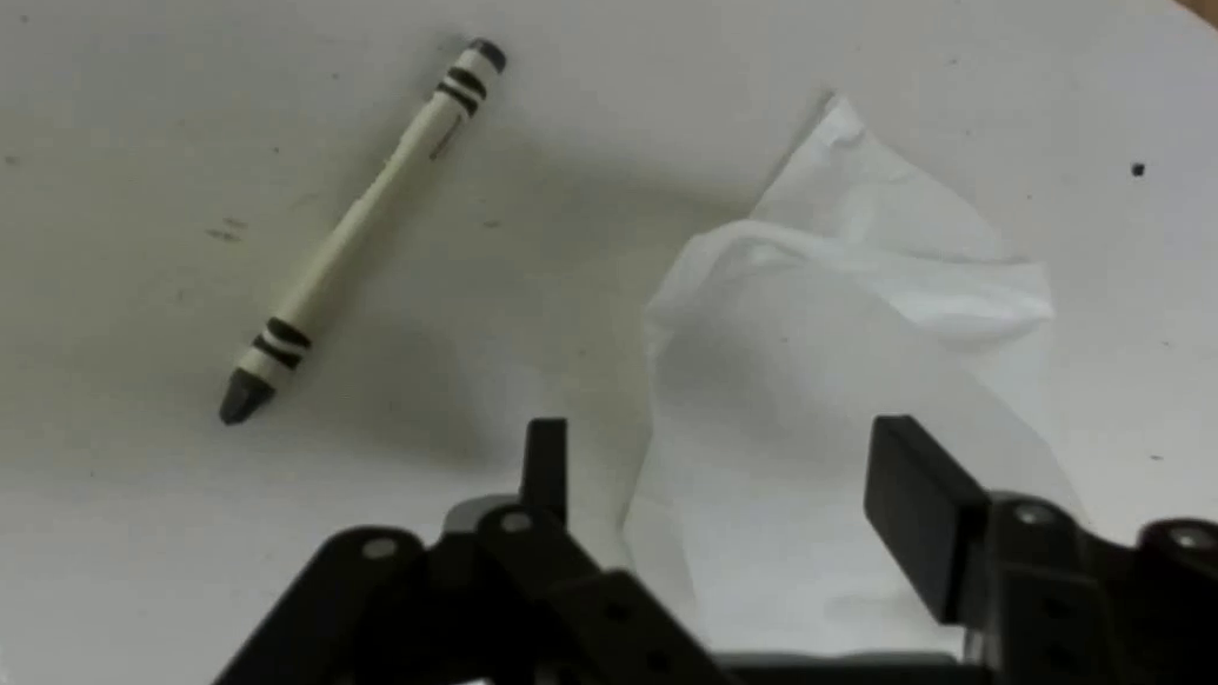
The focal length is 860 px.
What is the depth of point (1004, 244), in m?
0.248
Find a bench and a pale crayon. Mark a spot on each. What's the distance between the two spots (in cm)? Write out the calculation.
Bench: at (45, 310), depth ≈ 14.5 cm
Pale crayon: at (358, 226), depth ≈ 16.5 cm
Offset in the image plane ≈ 5.0 cm
Depth offset = 16.5 - 14.5 = 2.0 cm
Distance = √(offset in the image plane² + depth offset²) = √(5.0² + 2.0²) = 5.4 cm
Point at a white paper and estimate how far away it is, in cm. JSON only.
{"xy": [796, 392], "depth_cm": 21.5}
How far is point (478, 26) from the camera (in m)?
0.177
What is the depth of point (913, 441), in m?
0.149
